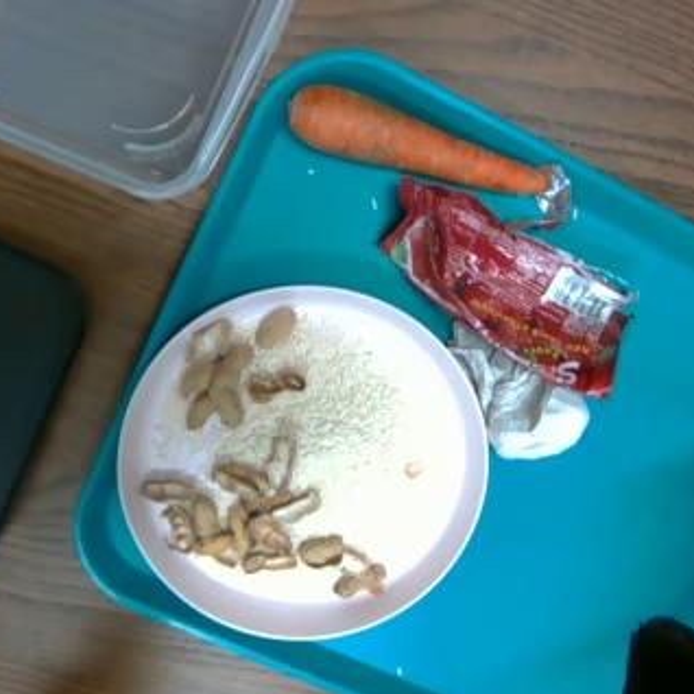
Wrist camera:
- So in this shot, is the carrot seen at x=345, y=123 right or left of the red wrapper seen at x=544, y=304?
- left
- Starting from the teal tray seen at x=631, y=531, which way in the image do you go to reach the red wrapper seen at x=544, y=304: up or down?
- up
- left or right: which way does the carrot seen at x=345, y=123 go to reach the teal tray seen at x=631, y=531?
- right
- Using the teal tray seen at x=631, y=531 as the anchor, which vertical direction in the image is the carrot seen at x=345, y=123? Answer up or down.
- up
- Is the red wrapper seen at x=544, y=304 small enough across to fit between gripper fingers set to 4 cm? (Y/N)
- N
